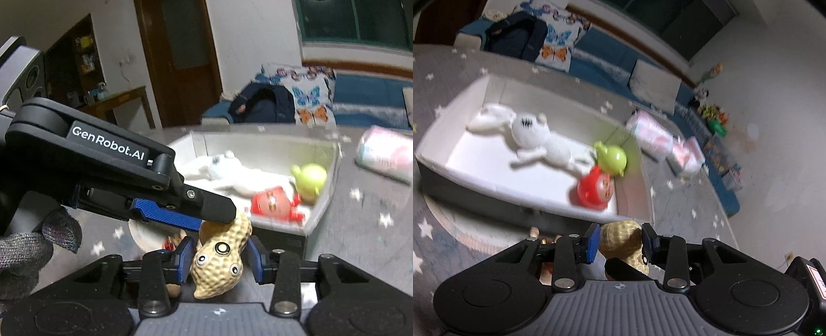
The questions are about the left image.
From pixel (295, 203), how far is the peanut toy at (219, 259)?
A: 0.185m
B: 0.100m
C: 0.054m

A

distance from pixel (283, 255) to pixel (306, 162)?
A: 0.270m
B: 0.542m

A

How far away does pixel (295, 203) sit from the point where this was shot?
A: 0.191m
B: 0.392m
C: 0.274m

C

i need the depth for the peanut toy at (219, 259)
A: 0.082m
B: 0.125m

B

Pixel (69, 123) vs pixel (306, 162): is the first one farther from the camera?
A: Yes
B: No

B

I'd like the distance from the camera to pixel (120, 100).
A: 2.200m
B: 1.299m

A

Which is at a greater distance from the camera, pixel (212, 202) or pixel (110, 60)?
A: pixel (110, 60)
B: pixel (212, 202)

A

